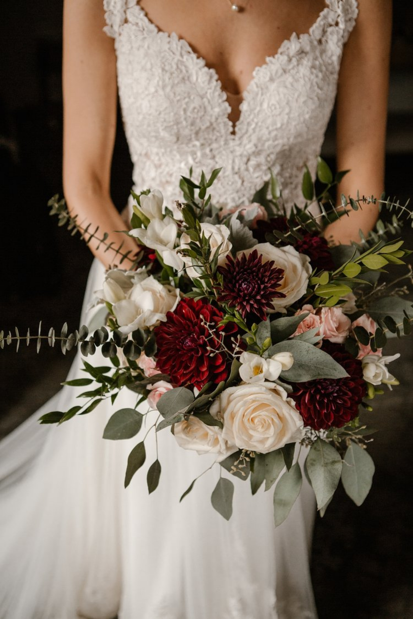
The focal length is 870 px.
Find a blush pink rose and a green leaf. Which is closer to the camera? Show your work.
Blush pink rose: at (244, 211), depth ≈ 104.3 cm
Green leaf: at (307, 362), depth ≈ 91.6 cm
Compare the depths: 91.6 < 104.3
Closer: green leaf
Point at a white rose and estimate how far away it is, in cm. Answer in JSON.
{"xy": [259, 417], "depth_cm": 91.2}
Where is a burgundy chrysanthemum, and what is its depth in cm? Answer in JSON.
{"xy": [192, 344], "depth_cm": 91.8}
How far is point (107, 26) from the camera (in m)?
1.29
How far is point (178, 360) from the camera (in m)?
0.92
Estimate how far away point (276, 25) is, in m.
1.31
